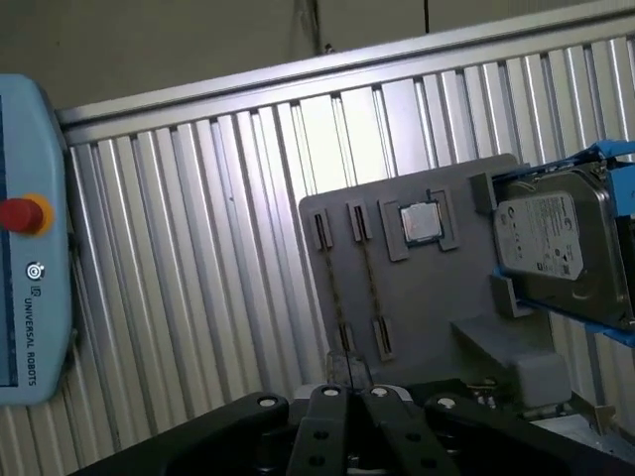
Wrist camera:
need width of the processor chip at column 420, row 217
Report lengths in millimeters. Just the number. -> 33
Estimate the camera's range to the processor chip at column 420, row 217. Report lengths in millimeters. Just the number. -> 351
